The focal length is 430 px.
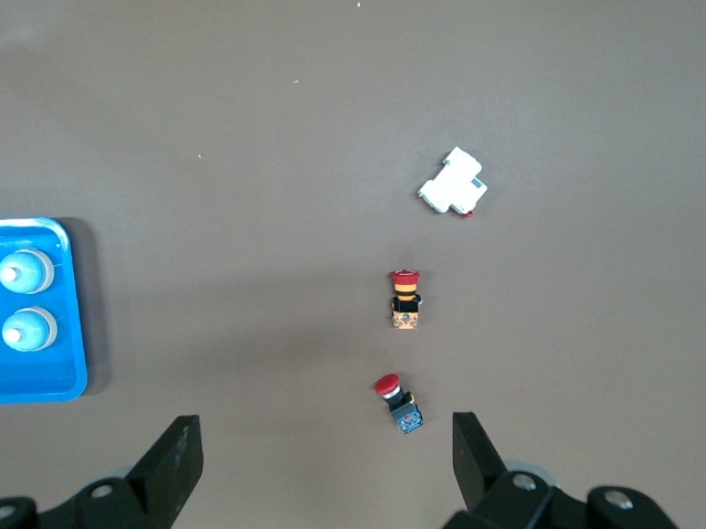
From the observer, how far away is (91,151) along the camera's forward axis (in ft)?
1.955

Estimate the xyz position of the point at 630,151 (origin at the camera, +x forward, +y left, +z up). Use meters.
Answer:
(0.564, -0.370, 0.150)

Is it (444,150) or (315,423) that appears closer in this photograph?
(444,150)

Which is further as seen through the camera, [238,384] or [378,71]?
[238,384]

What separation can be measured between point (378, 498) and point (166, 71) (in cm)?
68.5

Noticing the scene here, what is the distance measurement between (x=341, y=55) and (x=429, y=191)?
0.215 m

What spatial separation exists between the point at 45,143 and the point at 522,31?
2.187 feet

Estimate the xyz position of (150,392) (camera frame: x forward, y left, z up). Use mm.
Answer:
(635, 302, -191)

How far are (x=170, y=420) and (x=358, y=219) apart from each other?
16.20 inches

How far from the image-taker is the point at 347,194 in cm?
58.7

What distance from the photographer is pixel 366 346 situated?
61.1 cm

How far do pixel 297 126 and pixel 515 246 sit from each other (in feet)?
1.114

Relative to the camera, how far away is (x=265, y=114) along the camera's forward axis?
0.580 m

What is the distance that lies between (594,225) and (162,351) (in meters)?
0.637

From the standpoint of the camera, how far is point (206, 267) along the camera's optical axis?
60.8 centimetres

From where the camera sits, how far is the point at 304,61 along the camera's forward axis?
1.867 ft

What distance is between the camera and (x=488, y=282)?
593 mm

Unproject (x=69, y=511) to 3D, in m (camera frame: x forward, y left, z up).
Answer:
(0.099, 0.066, -0.058)

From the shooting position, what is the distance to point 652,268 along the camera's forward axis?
58.0cm

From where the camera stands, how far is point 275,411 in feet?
2.064
